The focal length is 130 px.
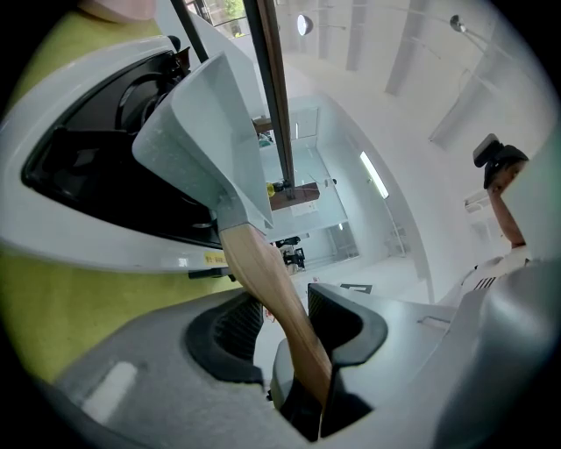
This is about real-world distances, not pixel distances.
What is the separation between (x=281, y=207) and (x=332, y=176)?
2.726 meters

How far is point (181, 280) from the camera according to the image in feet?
0.480

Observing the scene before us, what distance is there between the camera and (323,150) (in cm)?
365.1

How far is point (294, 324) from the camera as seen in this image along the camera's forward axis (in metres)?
0.073

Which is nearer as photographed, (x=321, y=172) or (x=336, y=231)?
(x=321, y=172)

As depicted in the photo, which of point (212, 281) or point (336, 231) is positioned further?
point (336, 231)

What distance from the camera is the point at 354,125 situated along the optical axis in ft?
5.013

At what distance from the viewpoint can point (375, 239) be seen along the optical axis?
9.618ft

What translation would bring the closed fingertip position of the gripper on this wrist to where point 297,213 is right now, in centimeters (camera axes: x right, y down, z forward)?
(38.8, -28.6, 325.1)

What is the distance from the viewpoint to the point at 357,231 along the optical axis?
10.045 feet

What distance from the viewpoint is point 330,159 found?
3.553 meters

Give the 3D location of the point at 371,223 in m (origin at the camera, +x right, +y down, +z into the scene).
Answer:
(2.276, 0.016, 3.019)

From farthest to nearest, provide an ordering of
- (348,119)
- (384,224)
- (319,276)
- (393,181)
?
(384,224)
(319,276)
(348,119)
(393,181)

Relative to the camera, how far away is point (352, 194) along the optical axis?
3236 mm

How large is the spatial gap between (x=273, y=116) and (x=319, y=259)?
646.8 centimetres

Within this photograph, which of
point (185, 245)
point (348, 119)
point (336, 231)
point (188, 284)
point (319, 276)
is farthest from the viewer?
point (336, 231)

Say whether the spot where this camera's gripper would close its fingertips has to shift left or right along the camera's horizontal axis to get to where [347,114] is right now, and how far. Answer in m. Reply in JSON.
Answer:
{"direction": "right", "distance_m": 0.983}

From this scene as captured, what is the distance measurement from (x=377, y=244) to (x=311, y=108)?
12.100 feet

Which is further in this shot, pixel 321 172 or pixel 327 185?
pixel 321 172

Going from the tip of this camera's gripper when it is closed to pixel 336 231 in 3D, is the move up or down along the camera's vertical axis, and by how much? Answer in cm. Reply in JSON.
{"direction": "down", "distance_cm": 37.0}

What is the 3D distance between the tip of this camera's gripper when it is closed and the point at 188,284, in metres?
0.155

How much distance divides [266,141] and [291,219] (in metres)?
3.092

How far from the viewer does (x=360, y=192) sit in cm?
317.5

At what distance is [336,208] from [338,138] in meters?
2.130

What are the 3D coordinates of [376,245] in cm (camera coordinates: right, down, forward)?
(237.6, 56.9, 290.8)

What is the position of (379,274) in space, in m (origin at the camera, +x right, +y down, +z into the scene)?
(1.664, 0.878, 1.873)

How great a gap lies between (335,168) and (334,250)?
4.146 m
